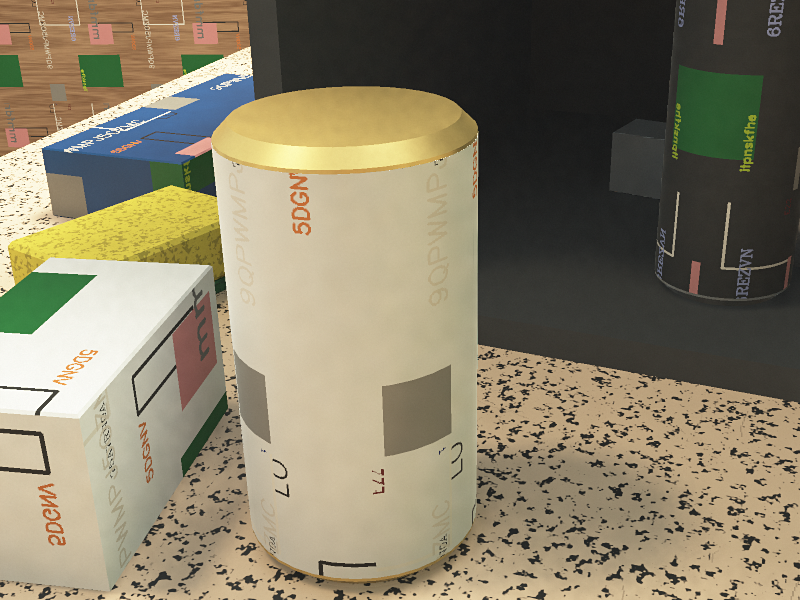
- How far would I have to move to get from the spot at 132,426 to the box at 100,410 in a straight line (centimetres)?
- 2.1 cm
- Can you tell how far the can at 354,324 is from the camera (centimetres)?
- 24.6 cm
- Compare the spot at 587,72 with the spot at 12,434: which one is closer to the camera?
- the spot at 12,434
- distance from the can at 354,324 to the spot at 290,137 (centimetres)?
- 4.6 cm
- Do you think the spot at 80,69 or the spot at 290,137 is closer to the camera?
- the spot at 290,137
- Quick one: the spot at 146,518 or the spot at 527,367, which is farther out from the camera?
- the spot at 527,367
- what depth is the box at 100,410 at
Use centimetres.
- 27.0 cm
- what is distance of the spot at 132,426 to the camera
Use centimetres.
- 29.0 cm
